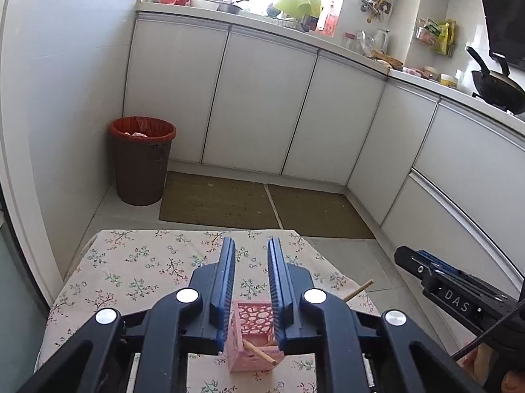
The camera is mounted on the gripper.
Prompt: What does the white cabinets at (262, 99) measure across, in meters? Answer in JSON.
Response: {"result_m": 0.392}

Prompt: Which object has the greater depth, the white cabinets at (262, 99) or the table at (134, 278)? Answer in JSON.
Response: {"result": "white cabinets"}

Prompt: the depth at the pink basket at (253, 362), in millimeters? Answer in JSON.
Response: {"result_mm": 296}

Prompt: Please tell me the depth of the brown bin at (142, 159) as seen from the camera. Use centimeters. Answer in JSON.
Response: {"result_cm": 87.9}

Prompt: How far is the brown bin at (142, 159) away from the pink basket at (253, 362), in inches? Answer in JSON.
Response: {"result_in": 30.5}

